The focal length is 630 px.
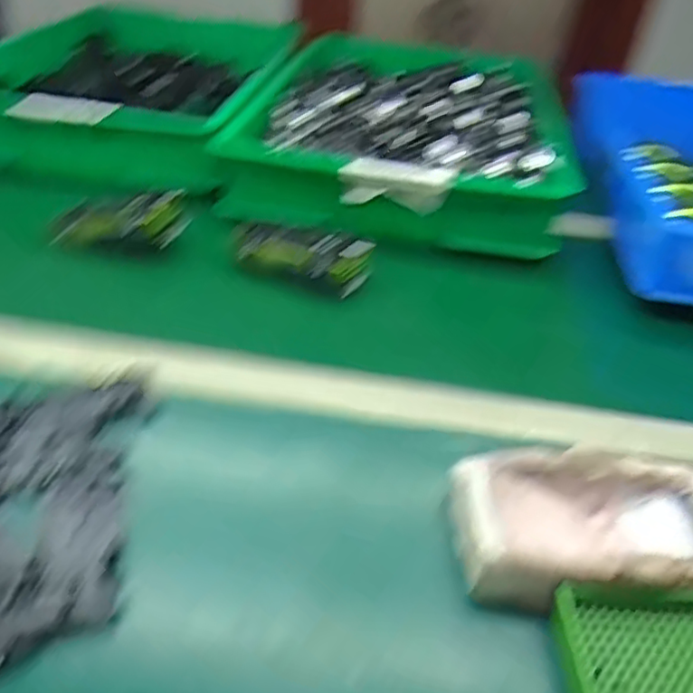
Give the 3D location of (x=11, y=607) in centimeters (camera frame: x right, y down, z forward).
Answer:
(-17.0, 13.2, 32.0)

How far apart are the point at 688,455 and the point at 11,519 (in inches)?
17.98

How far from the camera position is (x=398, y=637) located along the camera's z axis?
0.92 meters

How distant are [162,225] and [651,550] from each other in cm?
48.9

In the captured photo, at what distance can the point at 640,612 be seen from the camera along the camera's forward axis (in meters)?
0.34

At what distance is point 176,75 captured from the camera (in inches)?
39.58

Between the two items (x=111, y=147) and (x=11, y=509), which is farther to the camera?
(x=111, y=147)

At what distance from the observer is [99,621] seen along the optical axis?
322 mm

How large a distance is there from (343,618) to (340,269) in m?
0.57

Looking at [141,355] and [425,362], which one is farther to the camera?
[425,362]

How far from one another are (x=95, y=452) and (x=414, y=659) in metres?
0.69

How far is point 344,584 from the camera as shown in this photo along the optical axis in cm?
91.4

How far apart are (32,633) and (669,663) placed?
1.044ft

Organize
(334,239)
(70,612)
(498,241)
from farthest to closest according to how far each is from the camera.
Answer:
1. (498,241)
2. (334,239)
3. (70,612)

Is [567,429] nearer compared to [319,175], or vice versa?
[567,429]

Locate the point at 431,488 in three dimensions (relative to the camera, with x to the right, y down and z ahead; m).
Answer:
(0.115, 0.192, 0.851)

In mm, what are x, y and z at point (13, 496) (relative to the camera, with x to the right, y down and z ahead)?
(-200, 90, 378)

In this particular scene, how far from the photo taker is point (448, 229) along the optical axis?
66.4 cm

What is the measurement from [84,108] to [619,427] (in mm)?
620

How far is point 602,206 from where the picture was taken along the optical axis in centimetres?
71.7

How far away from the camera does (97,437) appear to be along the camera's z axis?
0.41m

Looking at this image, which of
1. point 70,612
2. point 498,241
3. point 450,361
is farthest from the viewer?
point 450,361

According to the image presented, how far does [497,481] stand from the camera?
0.38m
